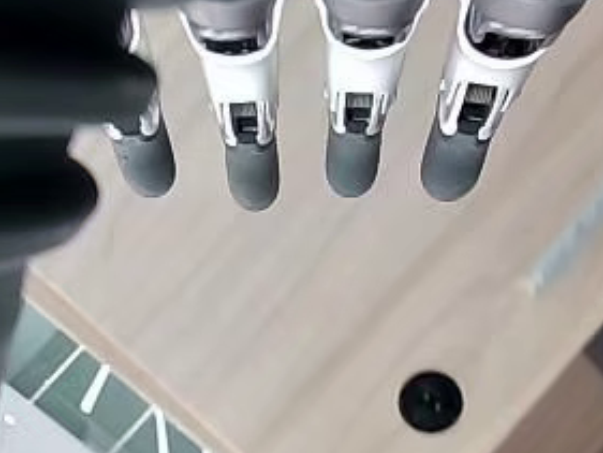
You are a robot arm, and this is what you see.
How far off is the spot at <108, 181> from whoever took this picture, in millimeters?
The depth is 359 millimeters.

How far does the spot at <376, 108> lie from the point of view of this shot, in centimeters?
Roughly 18.0 centimeters.

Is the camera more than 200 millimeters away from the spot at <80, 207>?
nope

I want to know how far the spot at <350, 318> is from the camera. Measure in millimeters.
Its depth is about 395 millimeters.

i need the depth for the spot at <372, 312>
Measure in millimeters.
It's about 399 millimeters away.

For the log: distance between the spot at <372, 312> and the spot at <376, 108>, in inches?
Looks like 9.2 inches.

